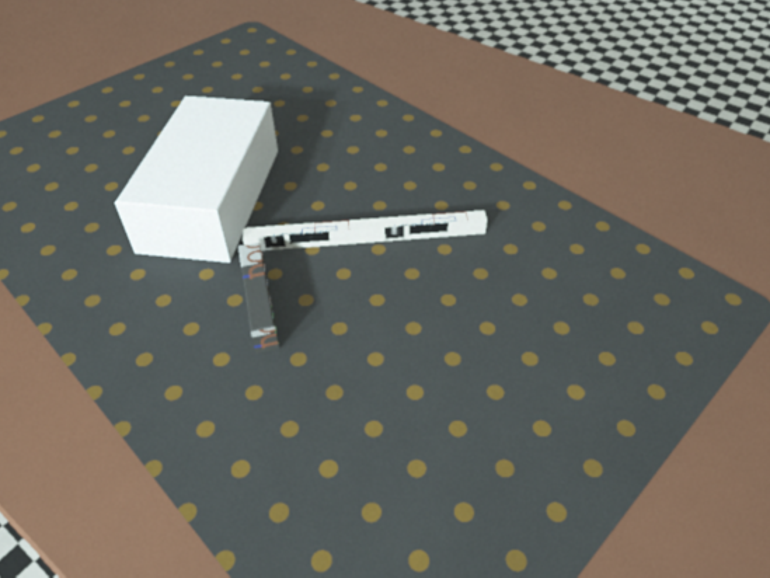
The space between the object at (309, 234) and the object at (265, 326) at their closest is 1.4 cm.
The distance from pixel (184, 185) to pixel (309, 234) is 8.4 cm.
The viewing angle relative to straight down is 41 deg.
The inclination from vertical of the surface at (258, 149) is 0 deg.
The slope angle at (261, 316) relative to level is 0 deg.
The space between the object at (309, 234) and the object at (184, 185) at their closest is 0.5 cm.
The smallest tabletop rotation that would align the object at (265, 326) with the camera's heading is 14 deg.
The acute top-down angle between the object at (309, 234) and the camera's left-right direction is 5 deg.
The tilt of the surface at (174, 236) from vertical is 0 deg.
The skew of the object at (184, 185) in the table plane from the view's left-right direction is 82 deg.
